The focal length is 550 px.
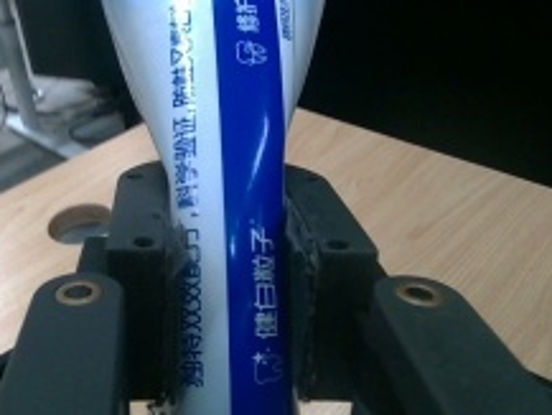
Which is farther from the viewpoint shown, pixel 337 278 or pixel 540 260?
pixel 540 260

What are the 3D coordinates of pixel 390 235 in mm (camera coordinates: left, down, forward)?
(-74, 19, 385)

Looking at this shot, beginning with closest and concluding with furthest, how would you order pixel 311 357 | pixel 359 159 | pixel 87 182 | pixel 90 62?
pixel 311 357 → pixel 87 182 → pixel 359 159 → pixel 90 62

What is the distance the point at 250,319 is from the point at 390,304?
2.3cm

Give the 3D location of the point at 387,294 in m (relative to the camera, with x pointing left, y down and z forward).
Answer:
(-0.015, 0.012, 0.079)

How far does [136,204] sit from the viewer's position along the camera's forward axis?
93mm

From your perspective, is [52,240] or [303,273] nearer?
[303,273]

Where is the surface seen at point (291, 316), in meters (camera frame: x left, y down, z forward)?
(-0.002, 0.018, 0.092)

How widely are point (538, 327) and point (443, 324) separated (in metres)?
0.283

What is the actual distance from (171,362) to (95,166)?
0.386m

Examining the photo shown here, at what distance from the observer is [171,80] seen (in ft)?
0.316

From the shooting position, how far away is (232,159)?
0.094 meters

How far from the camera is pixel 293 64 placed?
0.104m

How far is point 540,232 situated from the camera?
39.6 centimetres

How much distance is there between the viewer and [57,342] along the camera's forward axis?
0.062 metres

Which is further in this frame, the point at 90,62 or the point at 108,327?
the point at 90,62

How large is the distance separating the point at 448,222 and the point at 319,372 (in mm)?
331

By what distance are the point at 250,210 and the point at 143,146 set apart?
397 millimetres

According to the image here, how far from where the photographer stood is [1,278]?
329 mm

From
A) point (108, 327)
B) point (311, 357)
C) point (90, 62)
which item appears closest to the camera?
point (108, 327)

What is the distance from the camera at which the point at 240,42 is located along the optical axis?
98 millimetres

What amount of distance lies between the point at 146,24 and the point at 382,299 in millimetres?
63

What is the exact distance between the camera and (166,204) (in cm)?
9.5
